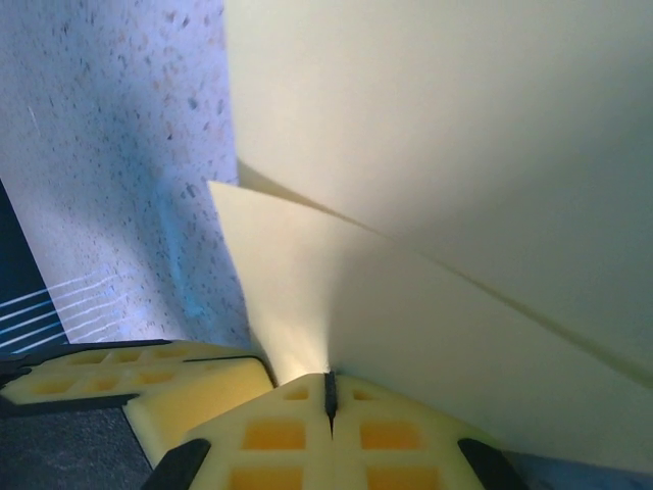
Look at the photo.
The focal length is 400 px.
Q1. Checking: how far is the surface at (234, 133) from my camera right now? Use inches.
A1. 3.6 inches

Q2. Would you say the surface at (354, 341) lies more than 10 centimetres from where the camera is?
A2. no

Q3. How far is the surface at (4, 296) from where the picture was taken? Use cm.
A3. 53.4 centimetres

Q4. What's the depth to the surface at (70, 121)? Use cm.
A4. 18.2 centimetres

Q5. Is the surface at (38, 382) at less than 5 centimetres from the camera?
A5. no

